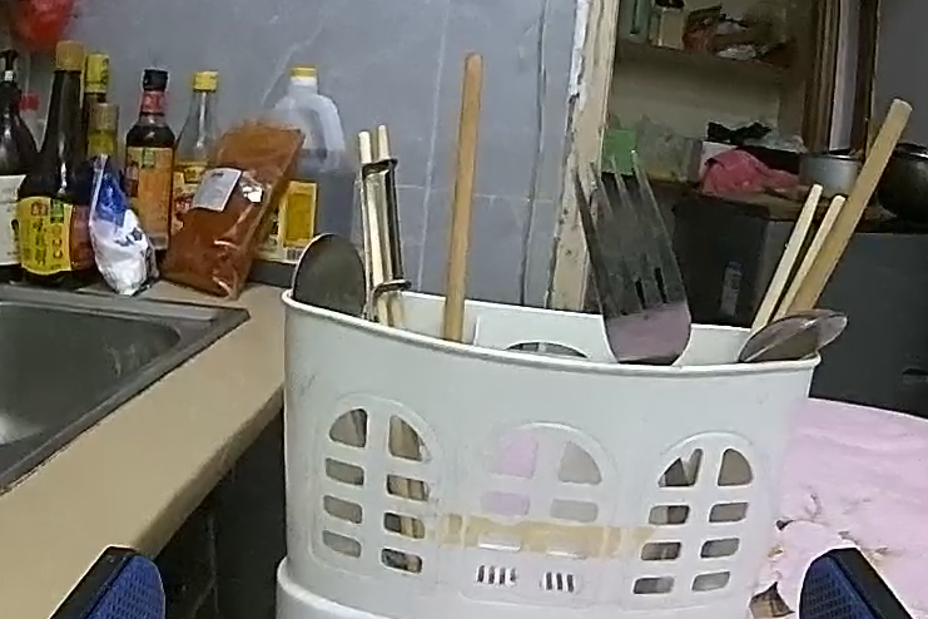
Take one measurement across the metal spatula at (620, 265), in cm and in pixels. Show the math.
Actual size ≈ 2.5 cm
Edge pixels: (590, 273), (674, 251)
Size in the image = √((674 − 590)² + (273 − 251)²) = 87 px
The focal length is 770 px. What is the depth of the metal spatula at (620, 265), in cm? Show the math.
Distance from the camera = focal length × actual size / size in the image = 770 × 2.5 / 87 = 22.1 cm
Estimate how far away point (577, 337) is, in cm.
30.2
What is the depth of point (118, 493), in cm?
35.2
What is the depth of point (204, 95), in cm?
87.7
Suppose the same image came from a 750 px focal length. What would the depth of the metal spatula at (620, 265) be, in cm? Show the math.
Distance from the camera = focal length × actual size / size in the image = 750 × 2.5 / 87 = 21.6 cm
